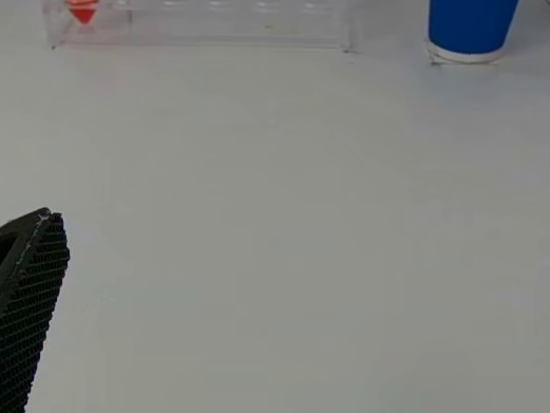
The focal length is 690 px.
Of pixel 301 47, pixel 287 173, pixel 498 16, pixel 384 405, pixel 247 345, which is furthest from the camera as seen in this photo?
pixel 301 47

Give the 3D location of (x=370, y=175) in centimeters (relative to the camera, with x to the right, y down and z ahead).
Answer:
(5.5, -1.7, 40.3)

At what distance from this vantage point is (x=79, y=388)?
10.62 inches

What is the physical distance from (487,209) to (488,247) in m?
0.034

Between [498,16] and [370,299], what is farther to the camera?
[498,16]

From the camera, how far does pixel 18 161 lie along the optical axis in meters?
0.409

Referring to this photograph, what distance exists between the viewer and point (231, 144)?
1.409 ft

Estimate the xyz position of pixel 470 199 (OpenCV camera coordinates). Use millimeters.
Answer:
(109, -4, 384)

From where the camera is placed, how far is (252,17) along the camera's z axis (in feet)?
1.804

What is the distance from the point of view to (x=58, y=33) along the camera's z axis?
549mm

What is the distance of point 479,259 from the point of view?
34.2cm

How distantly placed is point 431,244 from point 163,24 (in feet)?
1.011

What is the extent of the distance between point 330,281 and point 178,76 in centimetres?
24.3

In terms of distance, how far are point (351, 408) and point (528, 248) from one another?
14.3 centimetres

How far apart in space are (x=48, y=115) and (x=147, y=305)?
20.2 centimetres

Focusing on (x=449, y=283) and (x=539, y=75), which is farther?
(x=539, y=75)

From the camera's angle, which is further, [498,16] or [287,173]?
[498,16]

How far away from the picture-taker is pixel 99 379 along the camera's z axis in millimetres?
274

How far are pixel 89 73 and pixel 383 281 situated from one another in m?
0.293

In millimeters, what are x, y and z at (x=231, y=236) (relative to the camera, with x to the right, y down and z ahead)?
(-22, 16, 353)

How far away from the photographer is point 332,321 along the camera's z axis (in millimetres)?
304

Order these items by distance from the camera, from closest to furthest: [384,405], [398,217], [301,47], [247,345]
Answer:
[384,405] < [247,345] < [398,217] < [301,47]

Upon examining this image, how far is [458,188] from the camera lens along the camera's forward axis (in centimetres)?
39.4
